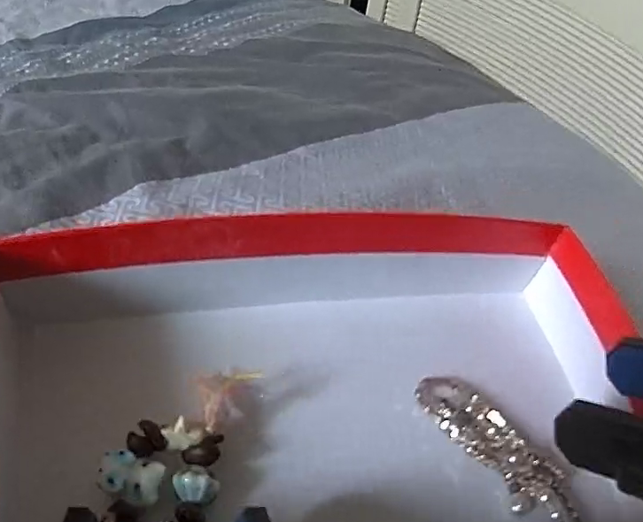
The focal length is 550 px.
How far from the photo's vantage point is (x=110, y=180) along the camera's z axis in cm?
21.0

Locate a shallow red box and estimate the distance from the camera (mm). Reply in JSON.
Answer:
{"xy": [263, 232], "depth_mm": 159}

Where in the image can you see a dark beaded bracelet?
[189,490]

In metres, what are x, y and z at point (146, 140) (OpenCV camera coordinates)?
(-0.077, -0.058, 0.240)

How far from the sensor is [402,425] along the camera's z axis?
16.0cm

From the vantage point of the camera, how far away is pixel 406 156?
282 millimetres

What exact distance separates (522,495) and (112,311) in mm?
141

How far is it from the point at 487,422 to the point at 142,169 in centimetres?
16.6

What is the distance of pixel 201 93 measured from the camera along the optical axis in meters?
0.291

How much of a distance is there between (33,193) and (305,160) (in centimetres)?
12.2

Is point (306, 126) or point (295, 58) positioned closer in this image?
point (306, 126)

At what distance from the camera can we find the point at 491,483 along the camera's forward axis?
0.506ft

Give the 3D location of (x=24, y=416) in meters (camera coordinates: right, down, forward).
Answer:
(-0.080, 0.041, 0.127)

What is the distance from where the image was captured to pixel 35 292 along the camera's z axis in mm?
140

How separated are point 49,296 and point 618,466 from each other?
0.163 m

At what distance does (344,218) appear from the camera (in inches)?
6.54

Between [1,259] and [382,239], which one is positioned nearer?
[1,259]

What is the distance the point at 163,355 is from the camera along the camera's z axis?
15.4 centimetres

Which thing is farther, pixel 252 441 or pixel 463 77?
pixel 463 77
